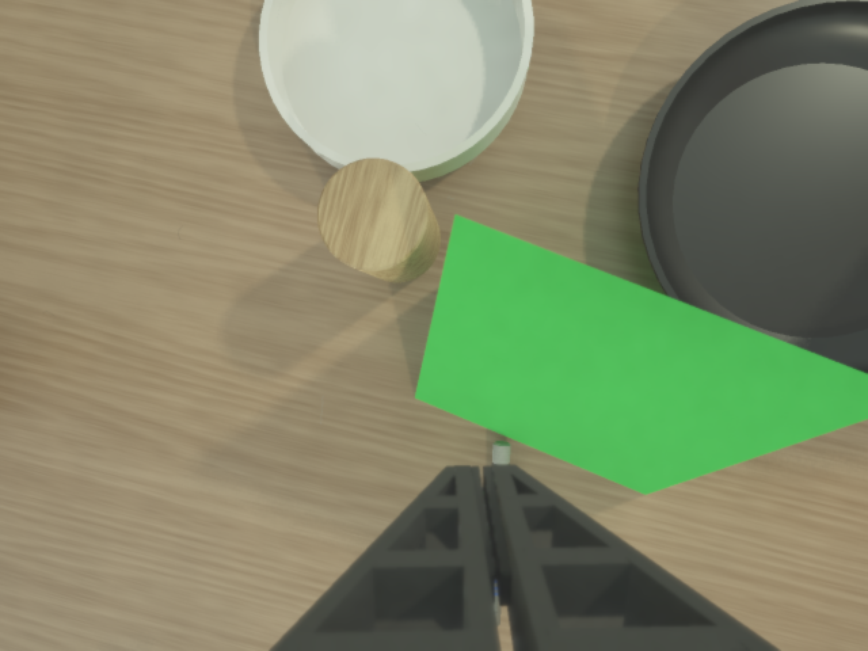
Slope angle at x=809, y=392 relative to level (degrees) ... 61
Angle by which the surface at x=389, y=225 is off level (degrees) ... 0
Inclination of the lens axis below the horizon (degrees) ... 85
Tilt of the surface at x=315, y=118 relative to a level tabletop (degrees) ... 0
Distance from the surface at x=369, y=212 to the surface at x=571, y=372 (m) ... 0.10
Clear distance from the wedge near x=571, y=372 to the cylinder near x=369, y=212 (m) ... 0.02
